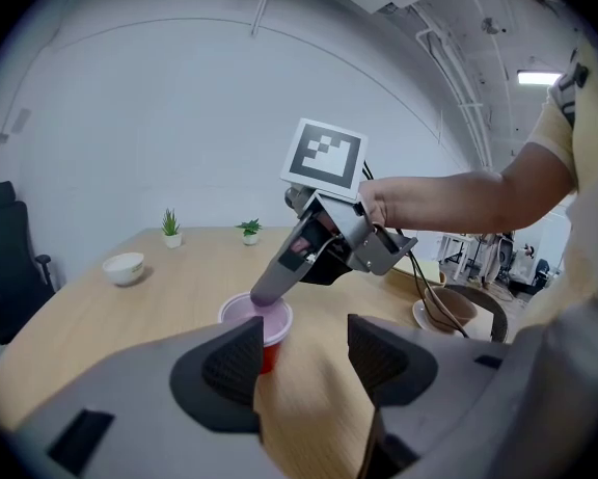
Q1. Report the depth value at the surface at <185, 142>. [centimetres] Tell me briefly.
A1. Measured from the camera, the surface at <185, 142> is 66.3 centimetres away.

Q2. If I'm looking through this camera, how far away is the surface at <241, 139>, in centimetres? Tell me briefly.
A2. Measured from the camera, the surface at <241, 139> is 78.2 centimetres away.

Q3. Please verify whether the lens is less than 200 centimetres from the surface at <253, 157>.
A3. yep

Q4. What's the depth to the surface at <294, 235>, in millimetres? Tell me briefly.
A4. The distance between the lens and the surface at <294, 235> is 134 millimetres.

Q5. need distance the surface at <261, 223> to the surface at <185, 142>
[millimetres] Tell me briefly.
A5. The distance from the surface at <261, 223> to the surface at <185, 142> is 643 millimetres.

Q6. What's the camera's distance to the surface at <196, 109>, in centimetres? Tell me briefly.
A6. In this image, the depth of the surface at <196, 109> is roughly 62.7 centimetres.

